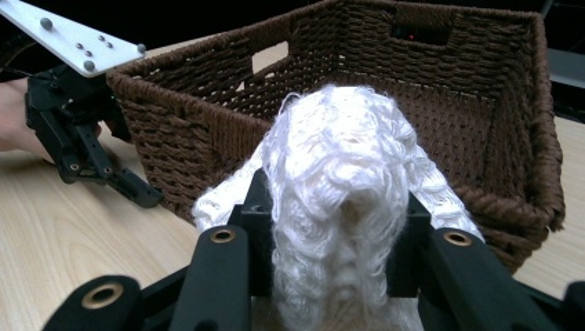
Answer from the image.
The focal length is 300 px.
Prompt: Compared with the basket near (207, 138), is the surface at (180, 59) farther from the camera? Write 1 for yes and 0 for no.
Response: 1

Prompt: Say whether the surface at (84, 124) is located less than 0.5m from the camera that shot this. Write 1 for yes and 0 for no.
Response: 1

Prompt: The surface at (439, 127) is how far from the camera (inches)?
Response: Its depth is about 15.0in.

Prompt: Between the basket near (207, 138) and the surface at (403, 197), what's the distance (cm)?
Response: Somewhere around 13.4cm.

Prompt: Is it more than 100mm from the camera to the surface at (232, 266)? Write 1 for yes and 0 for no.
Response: 0

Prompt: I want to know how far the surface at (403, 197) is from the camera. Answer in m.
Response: I'd estimate 0.073m.

